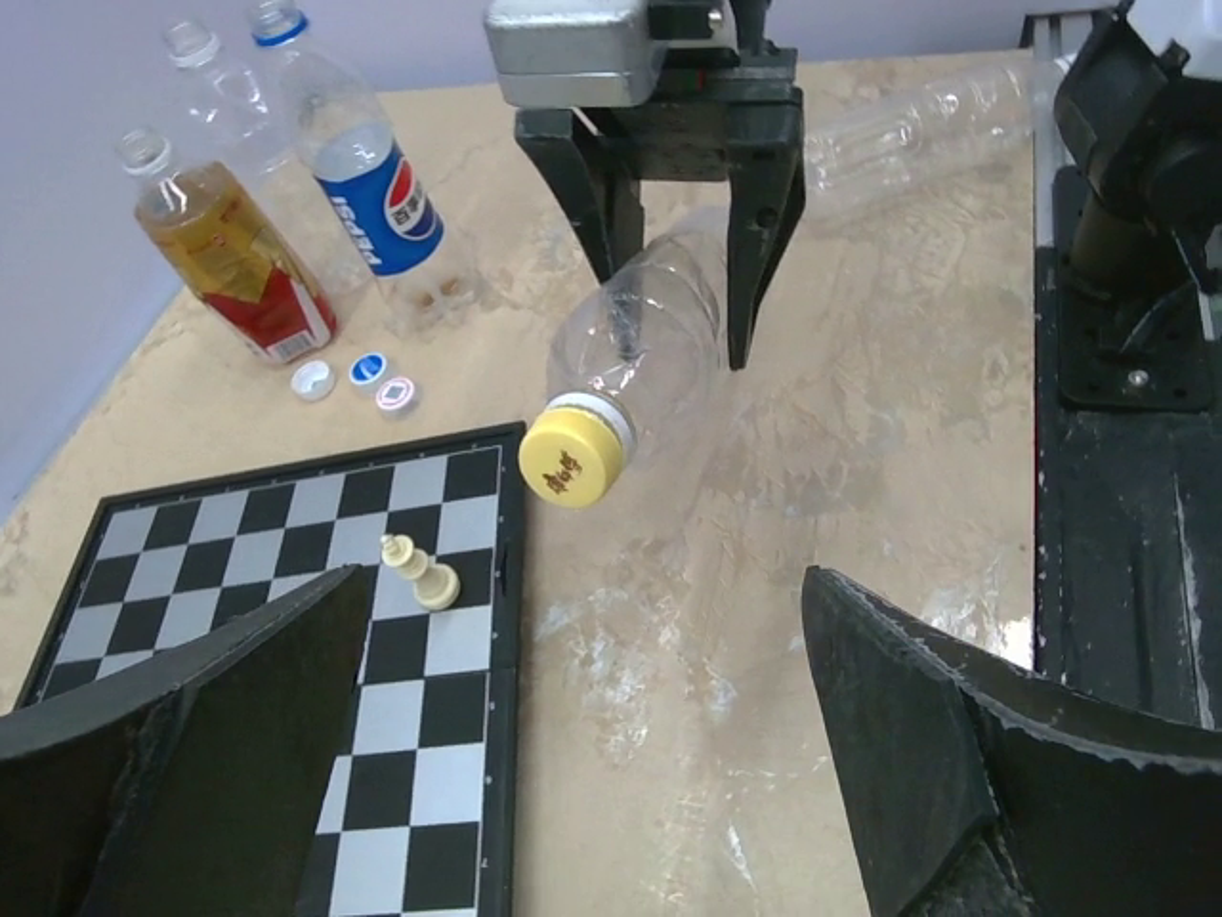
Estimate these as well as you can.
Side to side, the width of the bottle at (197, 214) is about 0.069 meters.
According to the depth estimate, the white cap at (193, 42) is 0.465 meters from the camera.
